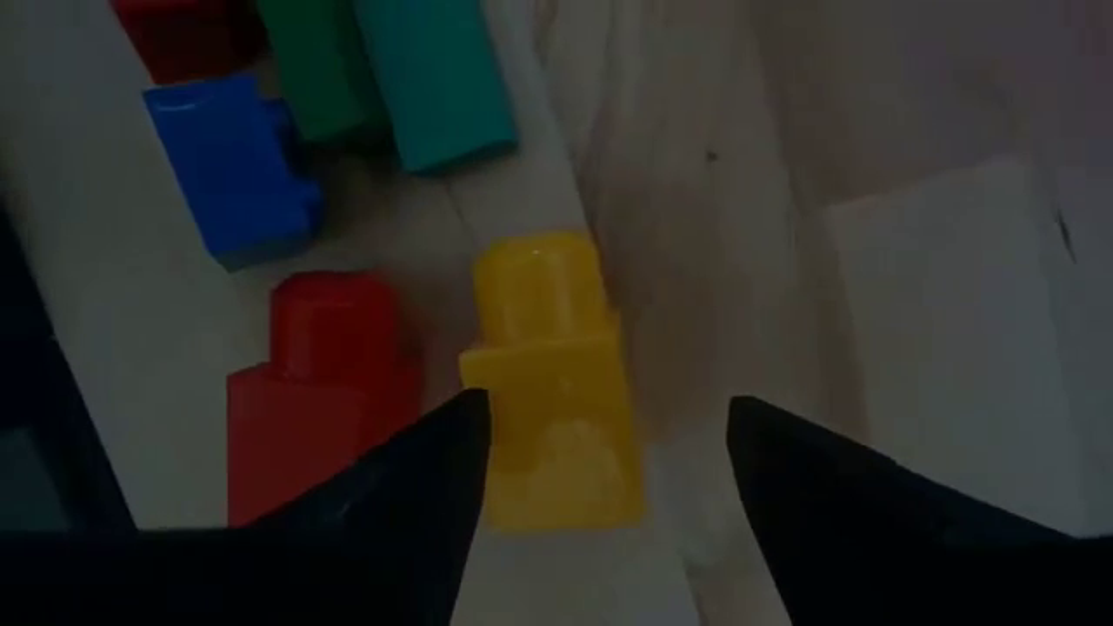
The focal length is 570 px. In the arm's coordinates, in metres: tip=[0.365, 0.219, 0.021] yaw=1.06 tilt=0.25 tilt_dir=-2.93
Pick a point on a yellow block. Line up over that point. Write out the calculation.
Yellow block: pixel (548, 392)
Where the gripper would land: (618, 413)
Gap right in the image ≈ -0.013 m
Gap up in the image ≈ 0.005 m
Image right, in the arm's axes = (cos(yaw), sin(yaw)) = (cos(1.06), sin(1.06)) = (0.489, 0.872)
Image up, in the arm's axes = (-sin(yaw), cos(yaw)) = (-0.872, 0.489)
Move = gap right * image right + gap up * image up = -0.013 * (0.489, 0.872) + 0.005 * (-0.872, 0.489) = (-0.011, -0.009) m
Goal = tip + move = (0.365, 0.219) + (-0.011, -0.009) = (0.354, 0.210) m
Length of the move = sqrt((-0.011)^2 + (-0.009)^2) = 0.014 m
Lined up before the move (within 0.02 m)? 0.014 < 0.02, so yes
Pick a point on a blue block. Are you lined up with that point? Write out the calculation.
Blue block: pixel (226, 166)
Where the gripper would land: (618, 413)
Gap right in the image ≈ -0.073 m
Gap up in the image ≈ 0.046 m
Image right, in the arm's axes = (cos(yaw), sin(yaw)) = (cos(1.06), sin(1.06)) = (0.489, 0.872)
Image up, in the arm's axes = (-sin(yaw), cos(yaw)) = (-0.872, 0.489)
Move = gap right * image right + gap up * image up = -0.073 * (0.489, 0.872) + 0.046 * (-0.872, 0.489) = (-0.076, -0.041) m
Goal = tip + move = (0.365, 0.219) + (-0.076, -0.041) = (0.289, 0.178) m
Length of the move = sqrt((-0.076)^2 + (-0.041)^2) = 0.086 m
Lined up (within 0.02 m)? 0.086 >= 0.02, so no
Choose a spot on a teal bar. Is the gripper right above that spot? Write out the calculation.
Teal bar: pixel (444, 77)
Where the gripper would land: (618, 413)
Gap right in the image ≈ -0.038 m
Gap up in the image ≈ 0.065 m
Image right, in the arm's axes = (cos(yaw), sin(yaw)) = (cos(1.06), sin(1.06)) = (0.489, 0.872)
Image up, in the arm's axes = (-sin(yaw), cos(yaw)) = (-0.872, 0.489)
Move = gap right * image right + gap up * image up = -0.038 * (0.489, 0.872) + 0.065 * (-0.872, 0.489) = (-0.075, -0.001) m
Goal = tip + move = (0.365, 0.219) + (-0.075, -0.001) = (0.290, 0.218) m
Length of the move = sqrt((-0.075)^2 + (-0.001)^2) = 0.075 m
Lined up (within 0.02 m)? 0.075 >= 0.02, so no
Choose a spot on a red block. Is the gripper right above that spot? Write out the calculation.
Red block: pixel (322, 409)
Where the gripper would land: (618, 413)
Gap right in the image ≈ -0.057 m
Gap up in the image ≈ 0.000 m
Image right, in the arm's axes = (cos(yaw), sin(yaw)) = (cos(1.06), sin(1.06)) = (0.489, 0.872)
Image up, in the arm's axes = (-sin(yaw), cos(yaw)) = (-0.872, 0.489)
Move = gap right * image right + gap up * image up = -0.057 * (0.489, 0.872) + 0.000 * (-0.872, 0.489) = (-0.028, -0.050) m
Goal = tip + move = (0.365, 0.219) + (-0.028, -0.050) = (0.337, 0.169) m
Length of the move = sqrt((-0.028)^2 + (-0.050)^2) = 0.057 m
Lined up (within 0.02 m)? 0.057 >= 0.02, so no
